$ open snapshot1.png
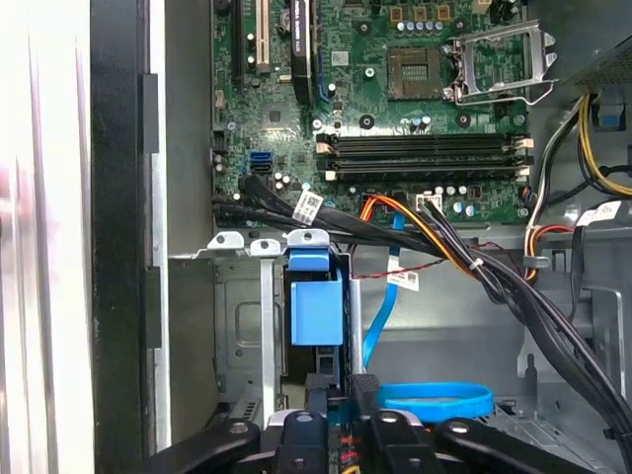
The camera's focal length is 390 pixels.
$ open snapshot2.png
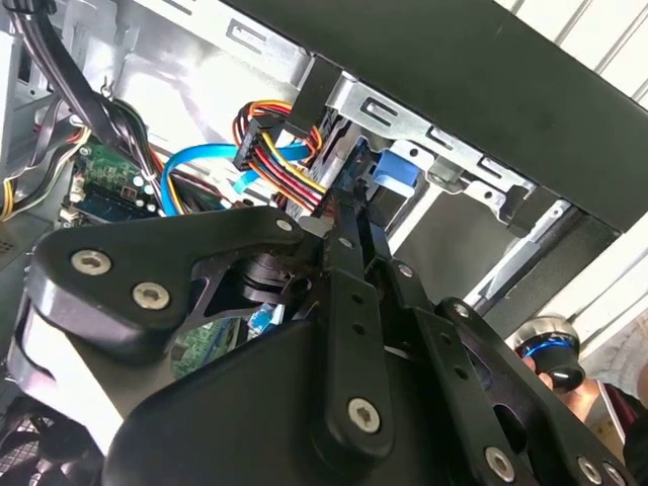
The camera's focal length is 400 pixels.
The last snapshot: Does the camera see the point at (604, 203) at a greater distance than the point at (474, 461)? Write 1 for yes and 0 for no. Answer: 1
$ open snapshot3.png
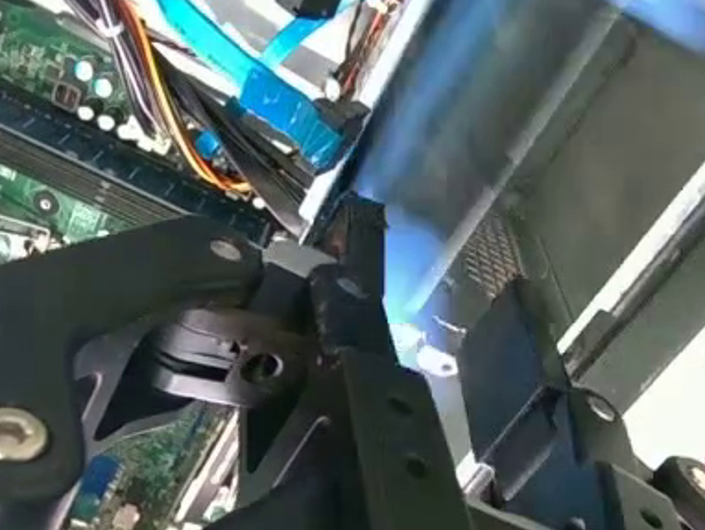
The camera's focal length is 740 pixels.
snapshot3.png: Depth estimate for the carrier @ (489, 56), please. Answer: About 17.8 centimeters
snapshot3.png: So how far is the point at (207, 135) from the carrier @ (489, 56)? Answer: About 15.2 centimeters
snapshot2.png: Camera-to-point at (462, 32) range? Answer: About 11.4 centimeters
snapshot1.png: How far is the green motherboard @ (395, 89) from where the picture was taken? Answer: About 30.7 centimeters
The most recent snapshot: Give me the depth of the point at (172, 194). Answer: About 32.8 centimeters
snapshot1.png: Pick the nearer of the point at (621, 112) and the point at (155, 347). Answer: The point at (155, 347)
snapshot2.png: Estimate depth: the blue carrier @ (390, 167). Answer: About 15.4 centimeters
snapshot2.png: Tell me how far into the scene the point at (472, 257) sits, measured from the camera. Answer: About 20.7 centimeters
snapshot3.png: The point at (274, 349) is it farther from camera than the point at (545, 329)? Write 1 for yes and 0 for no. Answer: 0
